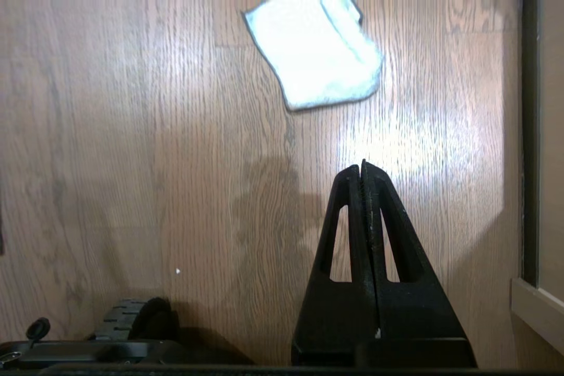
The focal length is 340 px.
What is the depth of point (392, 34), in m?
0.550
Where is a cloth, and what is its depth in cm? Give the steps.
Location: (322, 55)
Edge pixels: (273, 70), (359, 27)
Size in pixels = √((359 − 273)² + (70 − 27)²) = 96 px
Real size ≈ 15.3 cm
Depth = focal length × real size / size in pixels = 340 × 15.3 / 96 = 54.2 cm
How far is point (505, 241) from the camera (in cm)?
57.6
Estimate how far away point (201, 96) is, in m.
0.561
